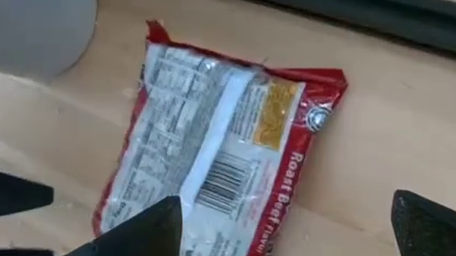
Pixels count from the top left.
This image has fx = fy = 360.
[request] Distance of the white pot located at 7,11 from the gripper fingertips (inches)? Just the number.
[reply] 7.7
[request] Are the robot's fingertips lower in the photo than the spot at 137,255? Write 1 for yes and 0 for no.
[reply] 0
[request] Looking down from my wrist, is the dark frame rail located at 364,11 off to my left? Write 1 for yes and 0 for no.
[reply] 0
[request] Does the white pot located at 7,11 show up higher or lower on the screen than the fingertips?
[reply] higher
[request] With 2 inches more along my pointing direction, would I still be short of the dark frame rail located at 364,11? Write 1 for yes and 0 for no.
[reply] 1
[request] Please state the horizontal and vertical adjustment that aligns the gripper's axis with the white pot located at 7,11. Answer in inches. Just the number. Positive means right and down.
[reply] [-5.8, -2.4]
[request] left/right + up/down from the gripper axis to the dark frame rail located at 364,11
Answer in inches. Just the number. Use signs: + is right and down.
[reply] [1.8, -2.3]
